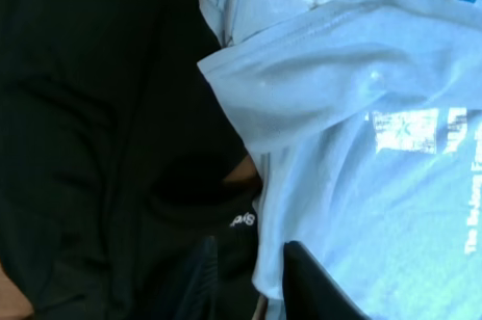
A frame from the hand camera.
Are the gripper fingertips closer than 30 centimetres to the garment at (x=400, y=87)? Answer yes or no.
Yes.

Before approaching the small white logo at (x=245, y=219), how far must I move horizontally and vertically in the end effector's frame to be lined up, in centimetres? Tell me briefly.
Shift 0.5 centimetres left and 10.6 centimetres down.

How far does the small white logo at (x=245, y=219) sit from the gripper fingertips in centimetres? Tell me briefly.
Looks like 17.4 centimetres.

